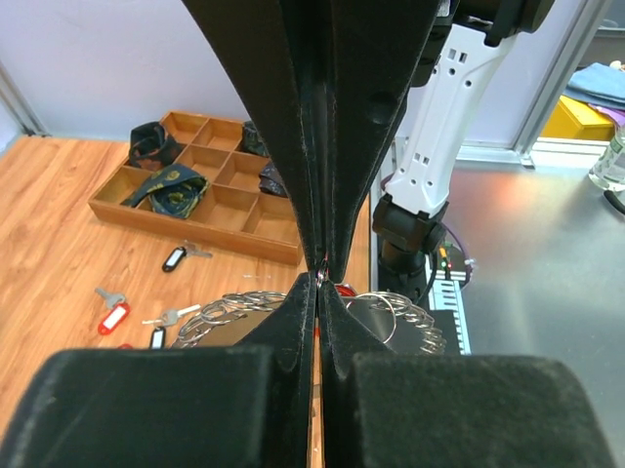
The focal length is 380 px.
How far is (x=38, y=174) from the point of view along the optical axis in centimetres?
70.0

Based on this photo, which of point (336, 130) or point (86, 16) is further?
point (86, 16)

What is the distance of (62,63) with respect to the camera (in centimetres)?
70.3

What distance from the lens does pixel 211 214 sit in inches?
24.85

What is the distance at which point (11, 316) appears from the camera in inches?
20.46

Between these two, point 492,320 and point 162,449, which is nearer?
point 162,449

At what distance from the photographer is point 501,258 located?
1.936 feet

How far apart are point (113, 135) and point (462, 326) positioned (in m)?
0.790

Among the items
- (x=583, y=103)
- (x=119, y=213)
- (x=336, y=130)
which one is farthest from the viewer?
(x=583, y=103)

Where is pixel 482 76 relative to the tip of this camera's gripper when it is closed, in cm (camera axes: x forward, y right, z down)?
(19.2, 14.9, -16.4)

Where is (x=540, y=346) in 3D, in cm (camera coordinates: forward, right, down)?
(49.9, 29.4, 14.5)

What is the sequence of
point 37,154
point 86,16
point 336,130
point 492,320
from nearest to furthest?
point 336,130 < point 492,320 < point 86,16 < point 37,154

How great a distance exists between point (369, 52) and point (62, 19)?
0.791m

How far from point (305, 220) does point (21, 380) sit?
52.6 cm

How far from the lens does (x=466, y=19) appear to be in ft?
1.062

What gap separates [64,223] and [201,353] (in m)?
0.720

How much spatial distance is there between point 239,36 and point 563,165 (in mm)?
819

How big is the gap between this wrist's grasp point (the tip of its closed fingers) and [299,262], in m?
0.429

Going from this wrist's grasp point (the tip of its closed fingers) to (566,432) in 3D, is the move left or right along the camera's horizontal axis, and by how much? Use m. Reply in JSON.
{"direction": "right", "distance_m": 0.021}

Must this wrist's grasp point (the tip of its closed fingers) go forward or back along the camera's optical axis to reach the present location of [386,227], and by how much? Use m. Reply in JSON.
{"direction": "forward", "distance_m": 0.326}

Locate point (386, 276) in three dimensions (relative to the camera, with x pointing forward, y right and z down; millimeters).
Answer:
(559, 99, 57)

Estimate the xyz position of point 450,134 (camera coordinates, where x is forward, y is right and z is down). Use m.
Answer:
(0.381, 0.132, -0.104)

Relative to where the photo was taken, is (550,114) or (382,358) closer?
(382,358)

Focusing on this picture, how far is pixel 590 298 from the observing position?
0.545 meters

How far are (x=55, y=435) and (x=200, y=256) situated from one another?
579 mm

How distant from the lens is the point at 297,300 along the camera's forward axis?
112mm

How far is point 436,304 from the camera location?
539mm
